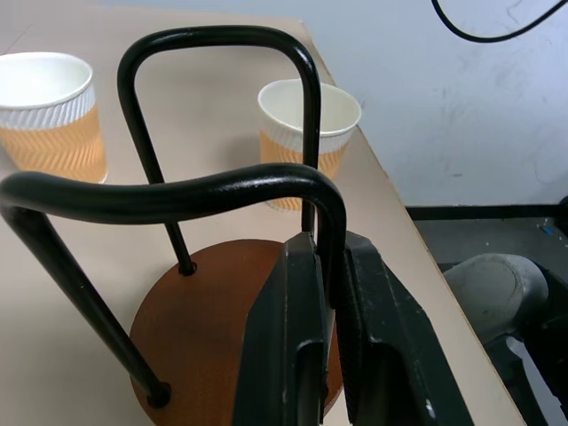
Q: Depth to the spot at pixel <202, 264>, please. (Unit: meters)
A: 0.197 m
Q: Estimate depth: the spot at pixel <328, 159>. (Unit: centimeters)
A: 25.8 cm
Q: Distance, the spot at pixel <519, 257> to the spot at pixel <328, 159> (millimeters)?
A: 288 mm
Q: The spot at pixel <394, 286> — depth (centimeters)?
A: 6.9 cm
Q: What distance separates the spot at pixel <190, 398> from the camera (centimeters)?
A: 14.8 cm
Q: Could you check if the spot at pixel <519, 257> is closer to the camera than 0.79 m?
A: Yes
